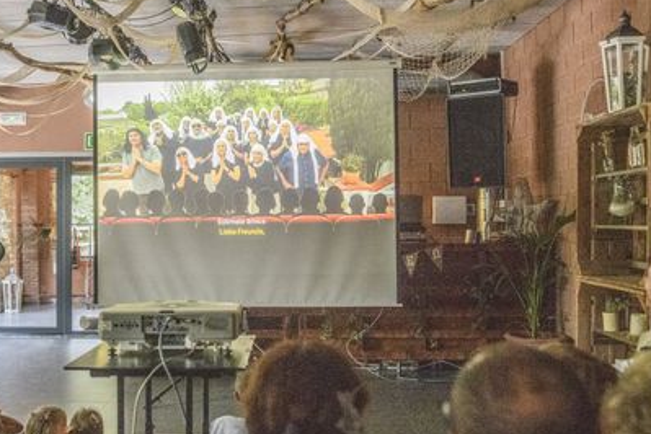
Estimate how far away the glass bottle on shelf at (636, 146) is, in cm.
398.2
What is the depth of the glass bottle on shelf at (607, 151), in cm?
433.6
